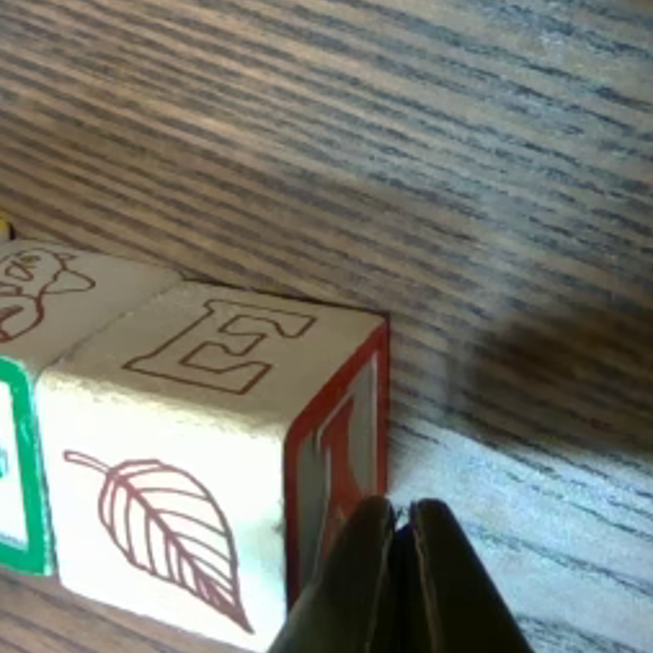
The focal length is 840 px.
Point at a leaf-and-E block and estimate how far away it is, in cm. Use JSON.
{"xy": [212, 409], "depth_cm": 8.6}
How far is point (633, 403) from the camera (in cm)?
10.0
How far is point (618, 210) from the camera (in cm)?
9.4
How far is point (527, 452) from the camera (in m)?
0.108
